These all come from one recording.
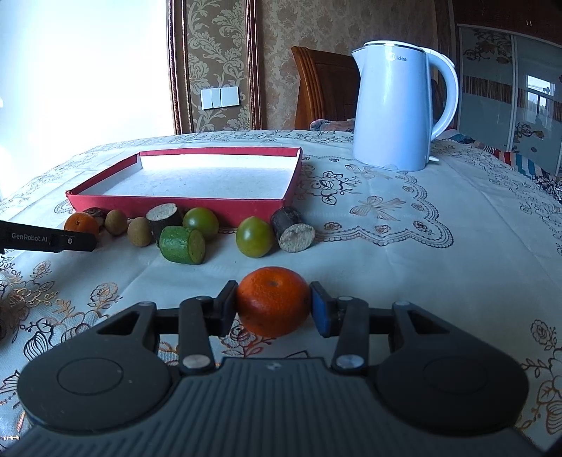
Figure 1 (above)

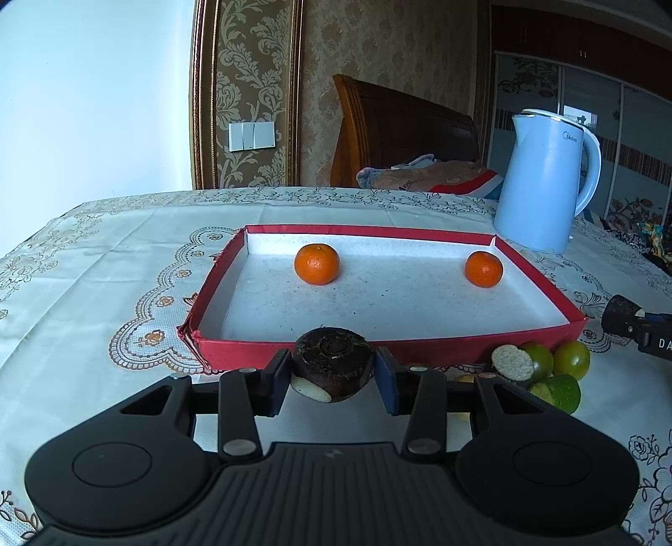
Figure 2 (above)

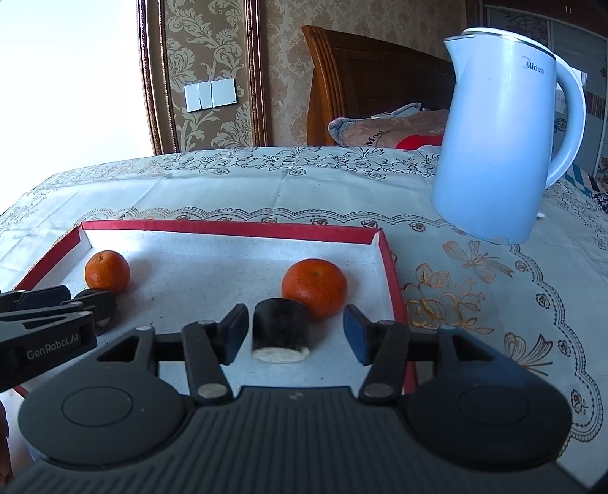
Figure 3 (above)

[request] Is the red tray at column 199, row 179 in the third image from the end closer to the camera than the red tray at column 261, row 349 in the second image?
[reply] nope
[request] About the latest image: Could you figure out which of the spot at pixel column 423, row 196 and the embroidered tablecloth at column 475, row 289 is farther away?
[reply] spot at pixel column 423, row 196
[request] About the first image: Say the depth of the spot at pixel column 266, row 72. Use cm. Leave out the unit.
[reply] 114.6
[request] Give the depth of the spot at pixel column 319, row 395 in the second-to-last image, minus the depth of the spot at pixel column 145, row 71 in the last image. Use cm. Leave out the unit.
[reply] -50.5
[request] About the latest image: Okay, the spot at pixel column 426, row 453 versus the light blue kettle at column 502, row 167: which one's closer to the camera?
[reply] spot at pixel column 426, row 453
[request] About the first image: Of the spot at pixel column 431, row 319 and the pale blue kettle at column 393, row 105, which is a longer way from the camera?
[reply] pale blue kettle at column 393, row 105
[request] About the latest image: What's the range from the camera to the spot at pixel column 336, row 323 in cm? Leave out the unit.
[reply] 18.5
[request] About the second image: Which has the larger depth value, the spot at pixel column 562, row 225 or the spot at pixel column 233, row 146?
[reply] spot at pixel column 233, row 146
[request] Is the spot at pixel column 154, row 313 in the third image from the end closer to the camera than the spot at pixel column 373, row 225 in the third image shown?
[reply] yep
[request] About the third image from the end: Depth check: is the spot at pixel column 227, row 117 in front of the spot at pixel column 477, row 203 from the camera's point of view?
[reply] nope
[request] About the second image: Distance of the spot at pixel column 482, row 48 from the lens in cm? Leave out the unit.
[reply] 211.7
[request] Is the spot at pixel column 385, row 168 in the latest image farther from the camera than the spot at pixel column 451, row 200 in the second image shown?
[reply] nope
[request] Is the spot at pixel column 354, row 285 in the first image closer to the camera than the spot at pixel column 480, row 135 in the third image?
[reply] yep
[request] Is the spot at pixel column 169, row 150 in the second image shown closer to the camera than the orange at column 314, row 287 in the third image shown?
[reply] nope
